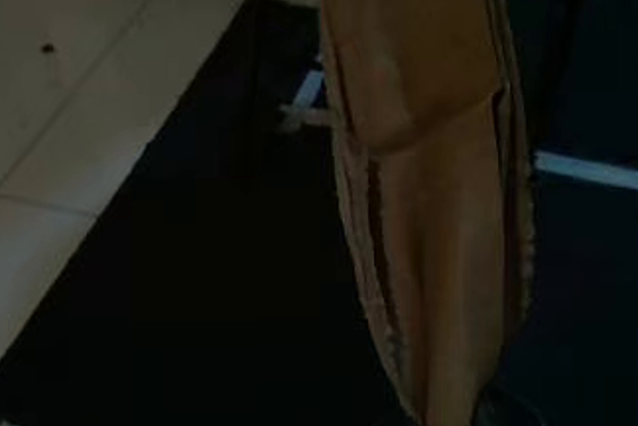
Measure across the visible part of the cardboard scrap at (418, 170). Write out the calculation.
Actual size ≈ 3.0 cm
Opposite edges: (335, 181), (528, 156)
Size in pixels = √((528 - 335)² + (181 - 156)²) = 195 px
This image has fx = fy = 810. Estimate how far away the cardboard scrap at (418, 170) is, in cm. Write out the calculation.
Distance from the camera = focal length · actual size / size in pixels = 810 · 3.0 / 195 = 12.5 cm
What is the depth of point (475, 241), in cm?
11.2
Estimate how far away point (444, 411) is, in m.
0.102
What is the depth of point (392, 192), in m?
0.117
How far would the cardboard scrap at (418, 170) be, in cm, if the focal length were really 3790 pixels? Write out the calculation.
Distance from the camera = focal length · actual size / size in pixels = 3790 · 3.0 / 195 = 58.3 cm
